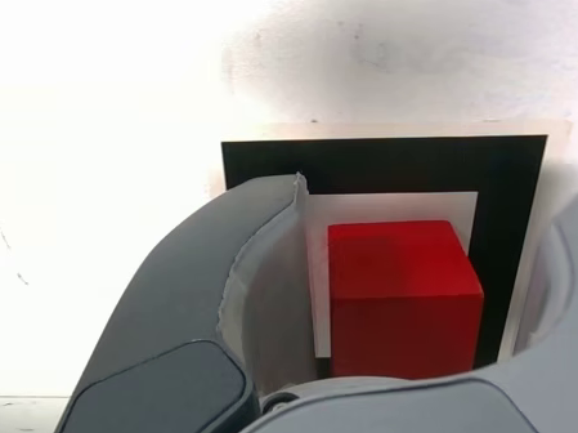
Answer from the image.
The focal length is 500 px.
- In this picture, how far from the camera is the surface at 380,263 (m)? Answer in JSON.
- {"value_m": 0.14}
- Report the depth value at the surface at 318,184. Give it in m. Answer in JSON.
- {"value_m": 0.16}
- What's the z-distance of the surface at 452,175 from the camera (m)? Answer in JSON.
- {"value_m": 0.16}
